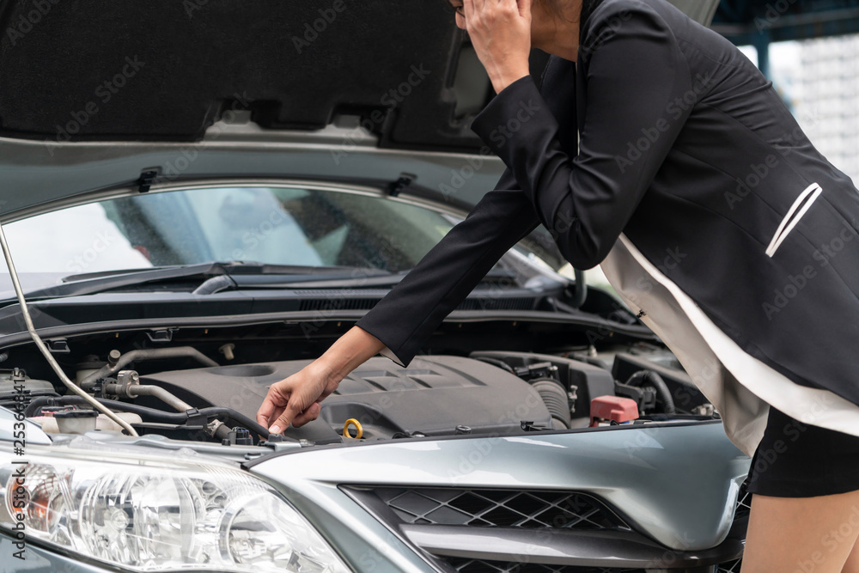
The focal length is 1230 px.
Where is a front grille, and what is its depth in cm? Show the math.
Pixel: (499, 508)
Opposite edges: (377, 495), (628, 526)
Size in the image = √((628 − 377)² + (526 − 495)²) = 253 px
True size ≈ 30.6 cm
Depth = focal length × true size / size in the image = 1230 × 30.6 / 253 = 148.8 cm
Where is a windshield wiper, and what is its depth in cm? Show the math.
Pixel: (193, 272)
Opposite edges: (5, 301), (386, 272)
Size in the image = √((386 − 5)² + (301 − 272)²) = 382 px
True size ≈ 64.9 cm
Depth = focal length × true size / size in the image = 1230 × 64.9 / 382 = 209.0 cm
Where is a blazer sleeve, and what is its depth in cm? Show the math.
Pixel: (450, 271)
Opposite edges: (383, 353), (524, 193)
Size in the image = √((524 − 383)² + (353 − 193)²) = 213 px
True size ≈ 28.2 cm
Depth = focal length × true size / size in the image = 1230 × 28.2 / 213 = 162.8 cm
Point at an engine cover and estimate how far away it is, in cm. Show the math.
Pixel: (377, 397)
Opposite edges: (140, 380), (542, 404)
Size in the image = √((542 − 140)² + (404 − 380)²) = 403 px
True size ≈ 60.2 cm
Depth = focal length × true size / size in the image = 1230 × 60.2 / 403 = 183.7 cm
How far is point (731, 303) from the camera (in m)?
1.328
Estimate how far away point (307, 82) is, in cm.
212.8
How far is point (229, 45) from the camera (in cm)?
199.0
